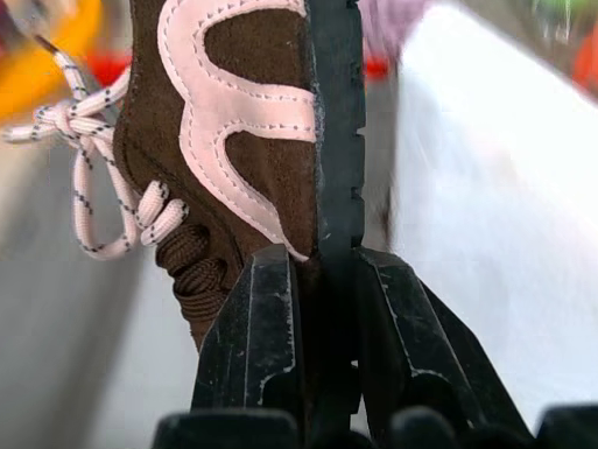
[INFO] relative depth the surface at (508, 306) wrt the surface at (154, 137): 7.7 cm
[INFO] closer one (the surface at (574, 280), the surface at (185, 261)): the surface at (185, 261)
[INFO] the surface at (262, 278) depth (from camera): 8.0 cm
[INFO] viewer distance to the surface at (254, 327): 6.7 cm
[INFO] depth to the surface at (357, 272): 8.7 cm
